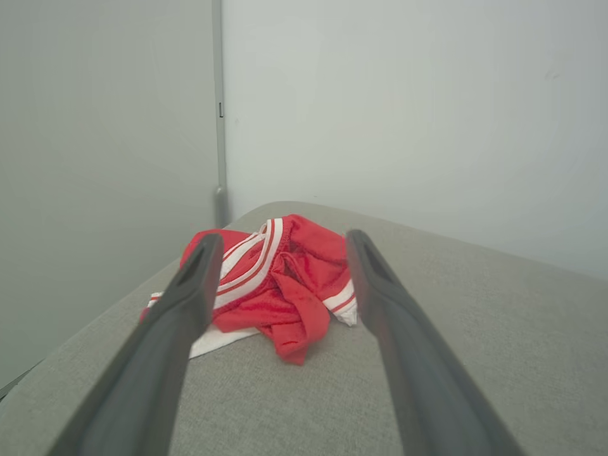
Query: Find the real distance, not the image one, between the surface at <392, 83> and the garment @ <282, 285>. Use inches.
Result: 19.7
Query: Report the depth value at the garment @ <282, 285>. Use inches.
Result: 11.2
Query: How much farther into the scene does the surface at <136, 28> lie than the surface at <66, 22> in inches?
Result: 3.8
Query: Depth to the surface at <467, 354>, please. Use inches.
Result: 10.8
Query: Out of the surface at <563, 368> and the surface at <414, 287>, which one is the farther away?
Result: surface at <414, 287>
Query: Determine the distance from the surface at <563, 368> to the surface at <414, 287>. Use inches.
Result: 5.8
